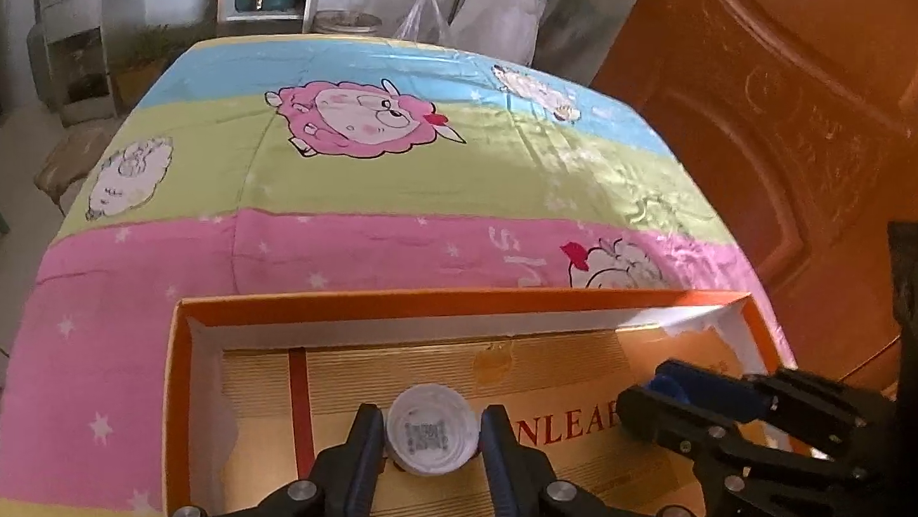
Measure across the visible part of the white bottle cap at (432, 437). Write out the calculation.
Real span ≈ 3.1 cm
Endpoints: (430, 383), (435, 475)
Apparent span = √((435 − 430)² + (475 − 383)²) = 92 px
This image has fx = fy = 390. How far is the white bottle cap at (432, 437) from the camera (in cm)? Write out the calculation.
Depth = focal length × real span ÷ apparent span = 390 × 3.1 ÷ 92 = 13.1 cm
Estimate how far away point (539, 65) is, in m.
1.175
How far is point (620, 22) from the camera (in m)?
0.887
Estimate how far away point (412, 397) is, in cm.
12.5
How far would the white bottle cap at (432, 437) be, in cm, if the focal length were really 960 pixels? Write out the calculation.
Depth = focal length × real span ÷ apparent span = 960 × 3.1 ÷ 92 = 32.3 cm
